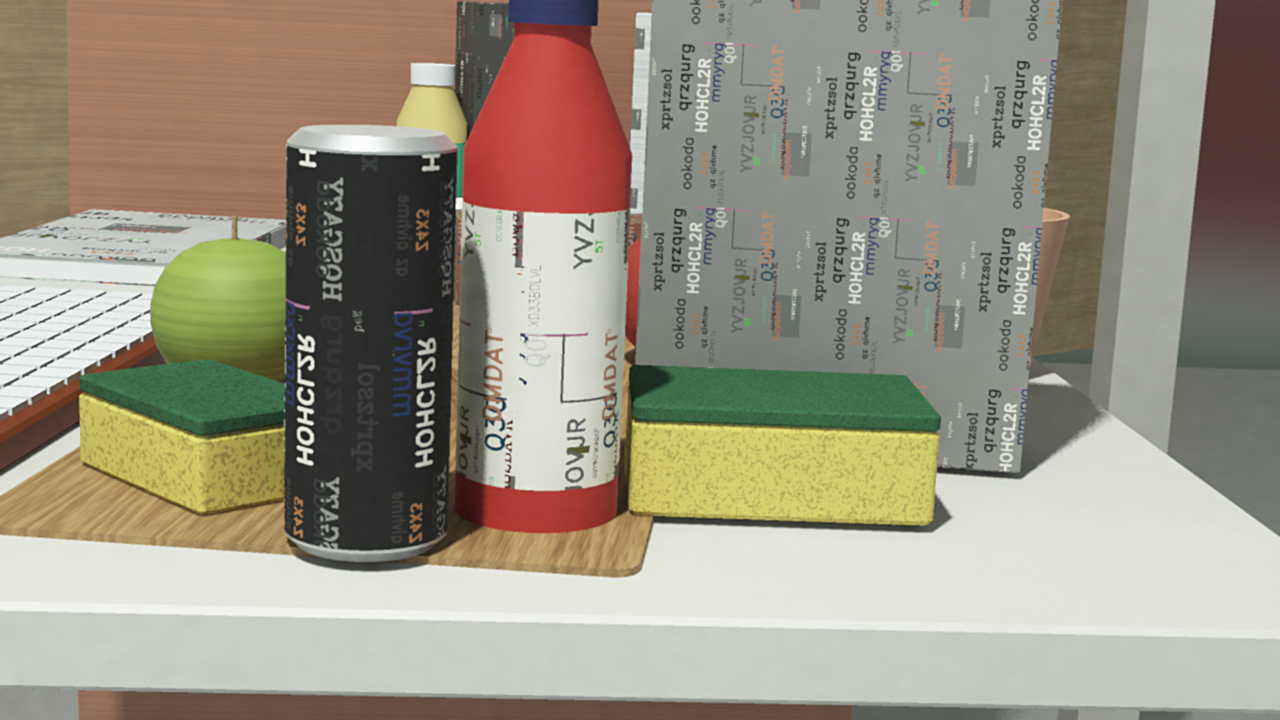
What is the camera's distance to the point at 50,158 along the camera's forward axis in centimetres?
366.8

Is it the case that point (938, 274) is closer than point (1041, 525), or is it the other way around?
point (1041, 525)

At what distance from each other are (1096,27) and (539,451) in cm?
530.8

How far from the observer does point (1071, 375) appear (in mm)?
5427

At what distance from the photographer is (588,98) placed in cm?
59.6

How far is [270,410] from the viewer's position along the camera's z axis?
0.625 meters

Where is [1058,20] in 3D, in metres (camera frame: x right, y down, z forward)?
(0.158, -0.128, 0.686)

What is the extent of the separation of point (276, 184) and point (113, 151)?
4.93 inches

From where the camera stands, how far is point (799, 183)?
2.326ft

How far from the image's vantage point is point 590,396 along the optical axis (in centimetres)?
60.9

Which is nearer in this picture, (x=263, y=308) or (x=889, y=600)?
(x=889, y=600)

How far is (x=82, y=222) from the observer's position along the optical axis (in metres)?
1.217

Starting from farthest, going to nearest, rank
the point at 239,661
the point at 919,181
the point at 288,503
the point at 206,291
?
the point at 206,291
the point at 919,181
the point at 288,503
the point at 239,661

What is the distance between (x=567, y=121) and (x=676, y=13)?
5.13 inches

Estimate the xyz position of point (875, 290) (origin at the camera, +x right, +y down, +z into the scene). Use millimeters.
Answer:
(93, -27, 714)

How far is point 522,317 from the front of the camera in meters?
0.598

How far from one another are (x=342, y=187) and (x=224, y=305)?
236mm
